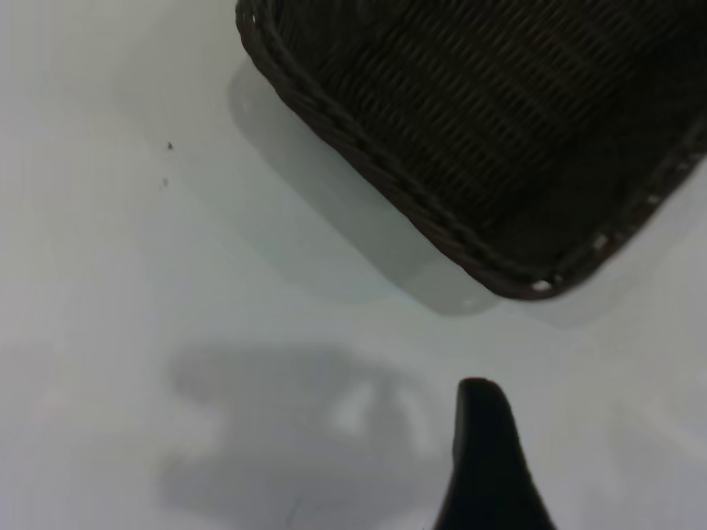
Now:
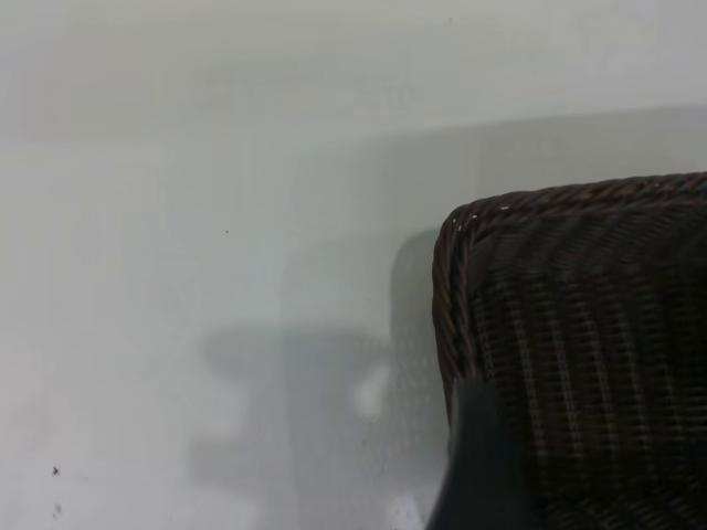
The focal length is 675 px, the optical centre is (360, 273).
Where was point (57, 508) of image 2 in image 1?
[166, 178]
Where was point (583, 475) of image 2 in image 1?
on the gripper
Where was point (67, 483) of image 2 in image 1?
[181, 157]
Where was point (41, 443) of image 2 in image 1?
[162, 115]
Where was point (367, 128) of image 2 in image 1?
out of view
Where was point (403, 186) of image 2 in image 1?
out of view
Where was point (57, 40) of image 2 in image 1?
out of view
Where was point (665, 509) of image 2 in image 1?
on the gripper
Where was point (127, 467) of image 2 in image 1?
[240, 158]
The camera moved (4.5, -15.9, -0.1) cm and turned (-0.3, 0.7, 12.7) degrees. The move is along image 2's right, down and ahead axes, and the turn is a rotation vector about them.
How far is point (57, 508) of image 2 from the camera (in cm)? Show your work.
In image 1: (166, 178)
Lens distortion: small
Without the rotation = (166, 178) rotated by (0.3, -0.7, -12.7) degrees = (140, 220)
Disparity in y = 220 − 508 = -288 px
Pixels from centre = 220 − 273 = -53 px
Depth = (focal length × move down − pixels from centre × move ahead) / disparity = (675 × (-15.9) − (-53) × (-0.1)) / (-288) = (-10732.5 − 5.3) / (-288) = -10737.8 / (-288) = 37.3 cm
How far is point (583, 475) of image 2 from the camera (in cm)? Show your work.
In image 1: it moves with the camera, so can't triangulate
Depth by eye ≈ 9.6 cm
